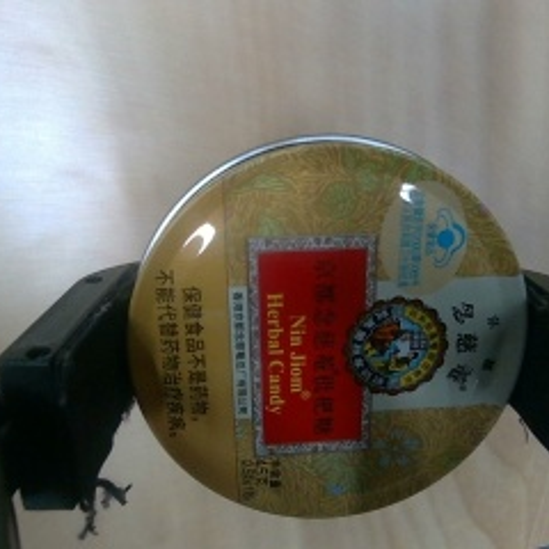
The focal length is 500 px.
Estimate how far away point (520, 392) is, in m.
0.091
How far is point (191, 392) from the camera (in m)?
0.084
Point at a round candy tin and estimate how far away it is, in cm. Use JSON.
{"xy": [328, 314], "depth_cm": 8.1}
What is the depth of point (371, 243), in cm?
7.8
